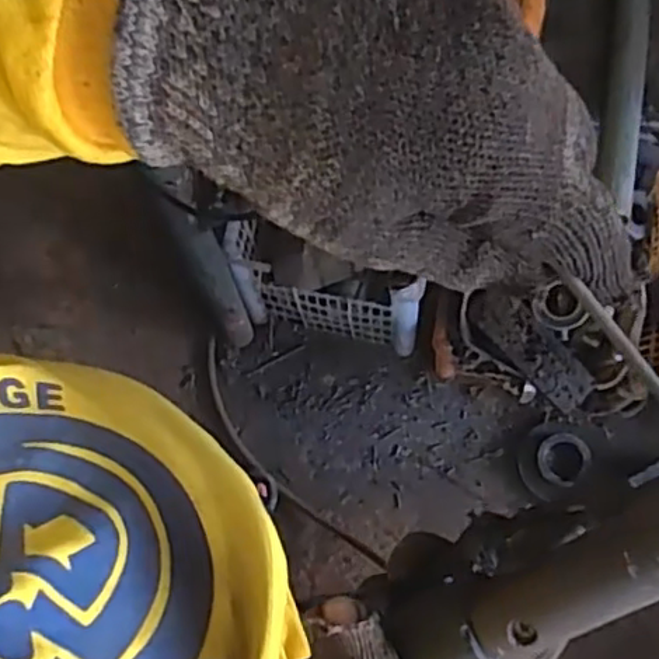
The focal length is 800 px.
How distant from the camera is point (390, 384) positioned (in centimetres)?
135.2

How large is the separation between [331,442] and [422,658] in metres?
1.080

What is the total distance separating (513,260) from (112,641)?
0.188 meters

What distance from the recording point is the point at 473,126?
20.5cm

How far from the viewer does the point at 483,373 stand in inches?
52.18

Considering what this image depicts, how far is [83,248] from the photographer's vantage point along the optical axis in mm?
1494

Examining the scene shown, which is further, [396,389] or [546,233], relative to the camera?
[396,389]

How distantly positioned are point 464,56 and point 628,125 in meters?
0.319

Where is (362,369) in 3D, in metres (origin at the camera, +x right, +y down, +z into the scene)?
(0.058, 0.069, 1.363)

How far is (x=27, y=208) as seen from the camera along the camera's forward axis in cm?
146.9

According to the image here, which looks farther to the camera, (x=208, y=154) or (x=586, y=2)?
(x=586, y=2)

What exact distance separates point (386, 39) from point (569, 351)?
1040 millimetres

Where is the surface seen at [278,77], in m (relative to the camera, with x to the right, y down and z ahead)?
(-0.013, -0.065, 0.209)

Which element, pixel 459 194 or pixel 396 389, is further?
pixel 396 389

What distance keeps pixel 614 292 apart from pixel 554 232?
4.1 cm

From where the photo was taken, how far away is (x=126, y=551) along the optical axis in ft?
0.965

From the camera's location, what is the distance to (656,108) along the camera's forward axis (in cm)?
50.9

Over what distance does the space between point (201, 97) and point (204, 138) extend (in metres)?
0.011

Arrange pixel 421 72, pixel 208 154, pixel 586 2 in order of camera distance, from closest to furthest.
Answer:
pixel 421 72, pixel 208 154, pixel 586 2

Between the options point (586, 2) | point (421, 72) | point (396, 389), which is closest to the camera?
point (421, 72)

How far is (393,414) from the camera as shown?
52.77 inches

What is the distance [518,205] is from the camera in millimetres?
215

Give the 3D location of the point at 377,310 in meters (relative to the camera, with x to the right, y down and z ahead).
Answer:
(0.075, -0.028, 1.216)
